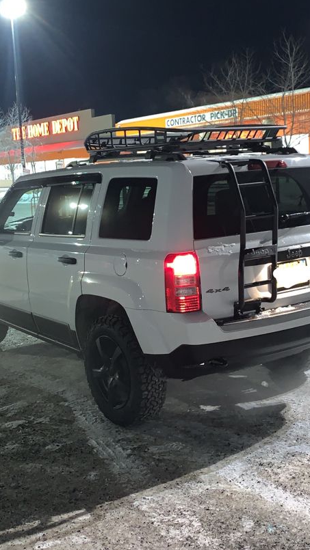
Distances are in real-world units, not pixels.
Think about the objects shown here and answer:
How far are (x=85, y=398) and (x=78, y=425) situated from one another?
1.69ft

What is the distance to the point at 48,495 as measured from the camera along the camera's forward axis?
3496mm

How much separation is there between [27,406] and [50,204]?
1705mm

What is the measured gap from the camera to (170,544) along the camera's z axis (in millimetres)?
3019

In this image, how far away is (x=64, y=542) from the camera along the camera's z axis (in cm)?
307

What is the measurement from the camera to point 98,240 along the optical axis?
14.5 feet

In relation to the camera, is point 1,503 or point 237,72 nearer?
point 1,503

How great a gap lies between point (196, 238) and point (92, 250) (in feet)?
3.16

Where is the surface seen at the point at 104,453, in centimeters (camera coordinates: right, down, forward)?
(-33, 118, 399)

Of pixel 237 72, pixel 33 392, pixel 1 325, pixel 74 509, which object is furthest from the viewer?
pixel 237 72

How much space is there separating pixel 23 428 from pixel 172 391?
1289mm

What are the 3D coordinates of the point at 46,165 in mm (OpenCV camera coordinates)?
(-10611, -10684, 58374)

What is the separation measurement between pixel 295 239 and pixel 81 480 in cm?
215

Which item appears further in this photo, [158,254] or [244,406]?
[244,406]

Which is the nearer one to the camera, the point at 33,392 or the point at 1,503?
the point at 1,503

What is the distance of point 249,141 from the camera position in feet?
15.5

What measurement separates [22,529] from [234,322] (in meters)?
1.74

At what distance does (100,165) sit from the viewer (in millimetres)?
4728

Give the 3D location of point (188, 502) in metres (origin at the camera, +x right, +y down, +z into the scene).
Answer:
(0.19, 1.27, 3.38)

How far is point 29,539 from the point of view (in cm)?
311

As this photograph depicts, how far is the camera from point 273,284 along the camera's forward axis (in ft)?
13.2

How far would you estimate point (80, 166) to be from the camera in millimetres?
4962

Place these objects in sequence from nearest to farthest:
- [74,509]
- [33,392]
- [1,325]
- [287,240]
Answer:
[74,509]
[287,240]
[33,392]
[1,325]
